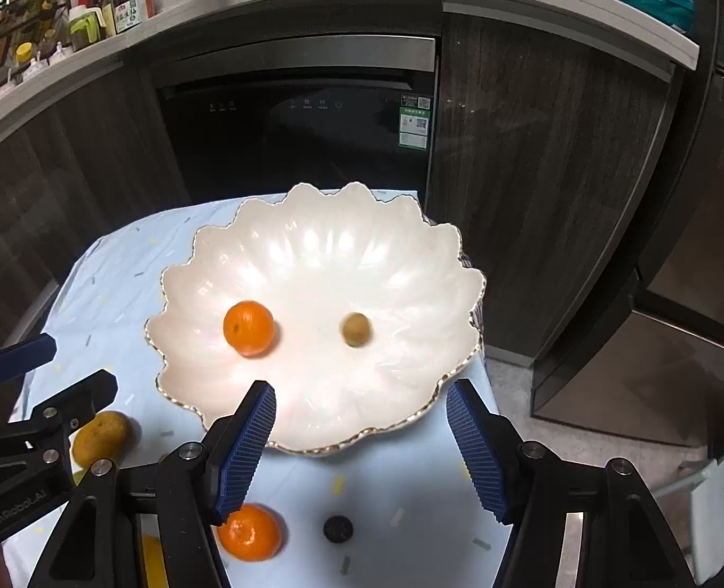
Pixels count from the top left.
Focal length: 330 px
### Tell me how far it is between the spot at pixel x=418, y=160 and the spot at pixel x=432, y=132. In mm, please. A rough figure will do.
55 millimeters

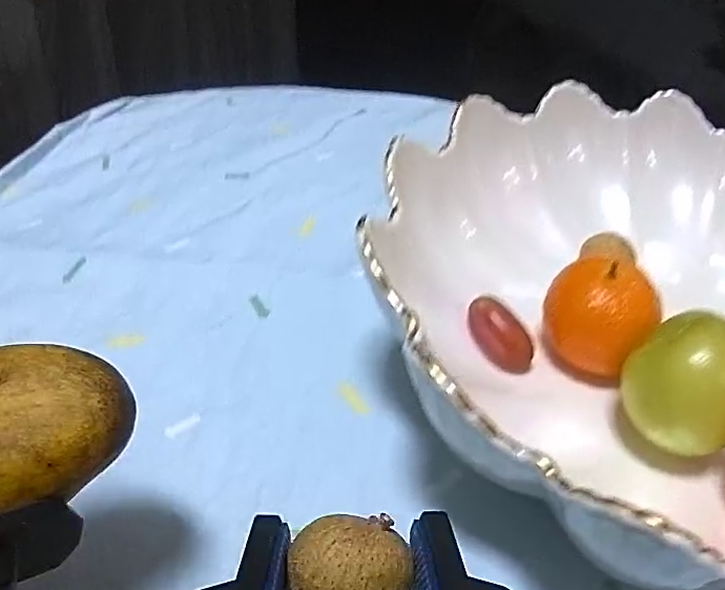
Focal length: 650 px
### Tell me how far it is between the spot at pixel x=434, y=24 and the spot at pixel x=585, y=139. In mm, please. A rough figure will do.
353 millimeters

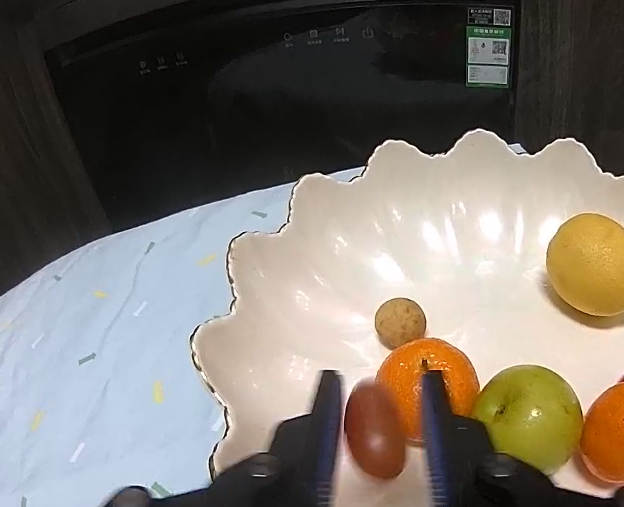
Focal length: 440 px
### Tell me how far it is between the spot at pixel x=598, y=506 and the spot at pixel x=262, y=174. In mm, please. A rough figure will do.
520 millimeters

